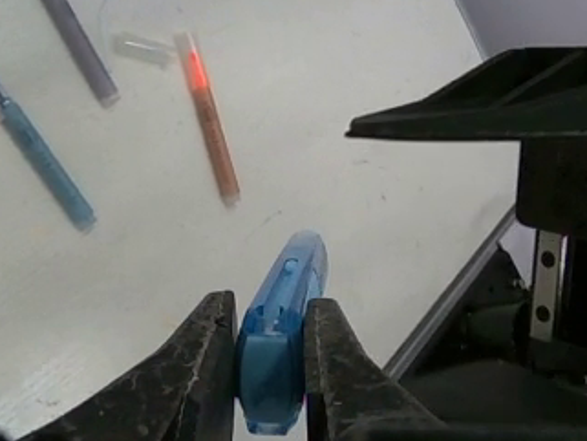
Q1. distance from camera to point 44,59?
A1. 429 mm

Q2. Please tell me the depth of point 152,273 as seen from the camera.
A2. 454 mm

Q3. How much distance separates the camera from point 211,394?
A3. 98 mm

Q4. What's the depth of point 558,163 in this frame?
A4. 235 mm

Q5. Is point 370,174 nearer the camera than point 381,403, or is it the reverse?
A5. Point 381,403

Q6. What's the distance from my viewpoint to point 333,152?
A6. 575 mm

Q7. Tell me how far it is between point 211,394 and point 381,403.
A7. 24 mm

